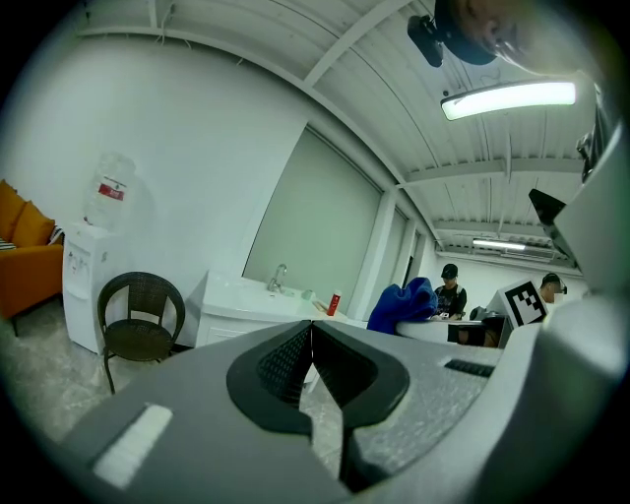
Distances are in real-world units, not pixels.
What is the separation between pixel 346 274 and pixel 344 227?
597mm

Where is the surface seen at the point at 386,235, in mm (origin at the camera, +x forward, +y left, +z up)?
(2038, -1067, 158)

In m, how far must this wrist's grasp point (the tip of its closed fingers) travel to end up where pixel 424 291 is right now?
0.126

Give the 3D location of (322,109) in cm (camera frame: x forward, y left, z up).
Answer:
(137.4, -10.8, 160.5)

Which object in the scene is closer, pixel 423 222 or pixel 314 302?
pixel 314 302

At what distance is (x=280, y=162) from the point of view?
1246 mm

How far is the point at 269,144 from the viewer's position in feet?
3.849

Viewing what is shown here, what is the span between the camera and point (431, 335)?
0.131 m

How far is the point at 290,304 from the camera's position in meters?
1.002

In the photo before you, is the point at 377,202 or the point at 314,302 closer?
the point at 314,302

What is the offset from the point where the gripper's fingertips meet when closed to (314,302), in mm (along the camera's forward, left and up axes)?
(1165, -4, -448)

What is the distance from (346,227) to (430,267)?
9.597 feet

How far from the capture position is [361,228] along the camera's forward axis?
197.6 centimetres

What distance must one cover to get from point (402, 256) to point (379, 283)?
0.714 m

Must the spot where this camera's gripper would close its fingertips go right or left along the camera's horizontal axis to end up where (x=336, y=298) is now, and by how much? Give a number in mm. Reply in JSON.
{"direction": "right", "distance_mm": 167}

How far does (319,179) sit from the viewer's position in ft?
5.178

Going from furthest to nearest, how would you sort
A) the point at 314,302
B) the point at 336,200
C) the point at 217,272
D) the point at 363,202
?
the point at 363,202
the point at 336,200
the point at 314,302
the point at 217,272

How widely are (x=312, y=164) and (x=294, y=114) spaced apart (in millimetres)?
588

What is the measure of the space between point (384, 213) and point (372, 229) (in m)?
0.308

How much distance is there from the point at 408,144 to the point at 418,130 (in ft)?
0.792

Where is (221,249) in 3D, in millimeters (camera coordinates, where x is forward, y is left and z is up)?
(1061, 716, -24)

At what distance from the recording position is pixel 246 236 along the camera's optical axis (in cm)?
115.9

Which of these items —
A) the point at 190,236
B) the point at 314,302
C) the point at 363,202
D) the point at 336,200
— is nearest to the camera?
the point at 190,236

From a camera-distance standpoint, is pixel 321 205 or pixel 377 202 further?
pixel 377 202

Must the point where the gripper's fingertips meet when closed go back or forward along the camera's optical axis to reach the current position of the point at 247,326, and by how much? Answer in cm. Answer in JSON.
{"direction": "forward", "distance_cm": 58.2}

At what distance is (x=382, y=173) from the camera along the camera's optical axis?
1888mm

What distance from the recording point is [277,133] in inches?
47.12
